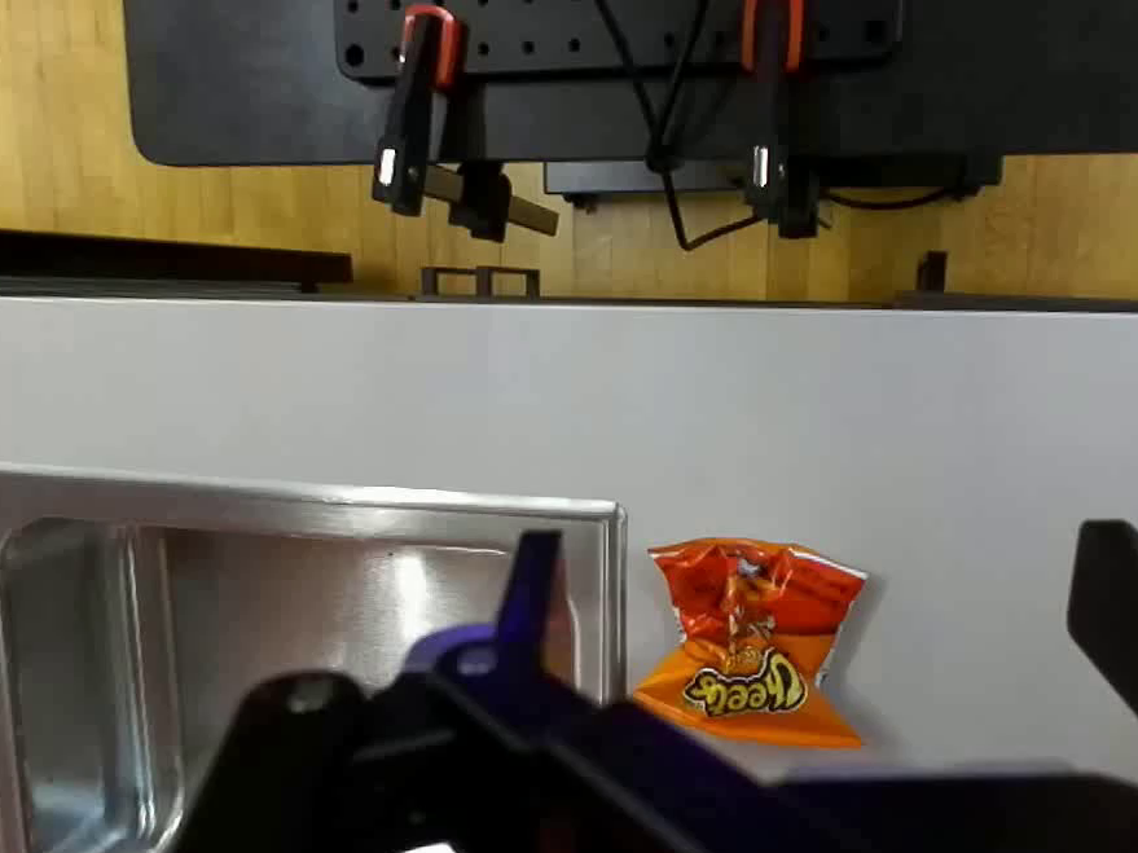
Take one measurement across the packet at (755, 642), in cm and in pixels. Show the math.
True size: about 10.5 cm
Edge pixels: (745, 740), (767, 543)
Size in the image = sqrt((767 - 745)^2 + (740 - 543)^2) = 198 px
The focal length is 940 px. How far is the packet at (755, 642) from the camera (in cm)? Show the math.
Distance from the camera = focal length * true size / size in the image = 940 * 10.5 / 198 = 49.8 cm
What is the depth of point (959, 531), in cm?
50.0
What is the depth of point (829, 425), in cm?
50.8
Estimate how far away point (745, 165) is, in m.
0.491
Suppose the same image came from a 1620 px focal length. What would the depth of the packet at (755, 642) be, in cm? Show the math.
Distance from the camera = focal length * true size / size in the image = 1620 * 10.5 / 198 = 85.9 cm
